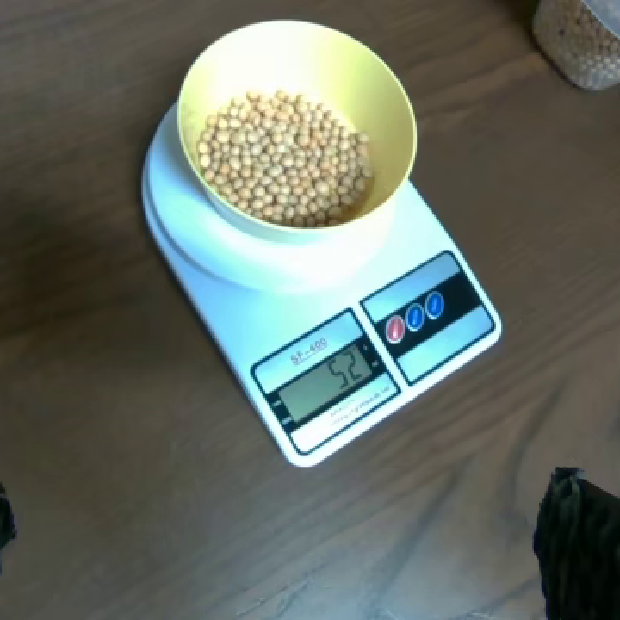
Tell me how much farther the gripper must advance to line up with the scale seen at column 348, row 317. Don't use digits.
Eight inches.
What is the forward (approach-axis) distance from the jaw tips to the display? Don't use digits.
Eight inches.
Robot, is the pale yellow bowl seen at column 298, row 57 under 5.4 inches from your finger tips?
No.
